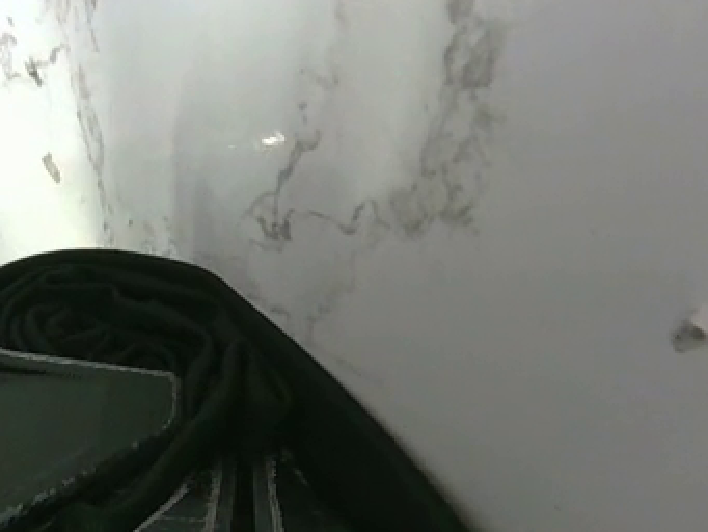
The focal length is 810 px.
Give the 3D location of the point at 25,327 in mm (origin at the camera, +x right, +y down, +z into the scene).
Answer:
(-60, 11, 143)

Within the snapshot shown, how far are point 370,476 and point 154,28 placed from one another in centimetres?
8.0

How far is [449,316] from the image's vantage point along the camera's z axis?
0.10 m

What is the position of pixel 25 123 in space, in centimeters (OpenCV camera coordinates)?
(-8.6, -3.8, 20.8)

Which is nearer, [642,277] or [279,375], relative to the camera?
[642,277]

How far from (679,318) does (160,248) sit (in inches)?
4.41

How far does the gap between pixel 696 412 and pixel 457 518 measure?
4.3 centimetres

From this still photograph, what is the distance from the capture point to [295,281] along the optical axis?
4.93 inches

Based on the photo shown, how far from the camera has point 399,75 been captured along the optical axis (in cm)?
9.3

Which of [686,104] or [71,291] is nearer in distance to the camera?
[686,104]

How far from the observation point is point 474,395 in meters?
0.10

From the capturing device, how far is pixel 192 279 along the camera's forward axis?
0.15m

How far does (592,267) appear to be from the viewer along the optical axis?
0.08 m

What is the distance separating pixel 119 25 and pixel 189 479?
0.08 m

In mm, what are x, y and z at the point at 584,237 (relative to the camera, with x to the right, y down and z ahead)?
(21, -2, 80)

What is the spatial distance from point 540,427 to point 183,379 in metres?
0.06

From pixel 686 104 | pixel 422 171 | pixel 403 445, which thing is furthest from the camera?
pixel 403 445

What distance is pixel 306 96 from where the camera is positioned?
108 mm

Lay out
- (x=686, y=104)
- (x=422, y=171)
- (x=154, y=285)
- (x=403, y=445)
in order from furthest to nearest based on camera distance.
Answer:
(x=154, y=285)
(x=403, y=445)
(x=422, y=171)
(x=686, y=104)

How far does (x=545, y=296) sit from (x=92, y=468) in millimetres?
68

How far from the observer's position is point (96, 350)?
14.0cm

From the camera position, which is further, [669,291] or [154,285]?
[154,285]

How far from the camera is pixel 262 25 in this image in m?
0.11
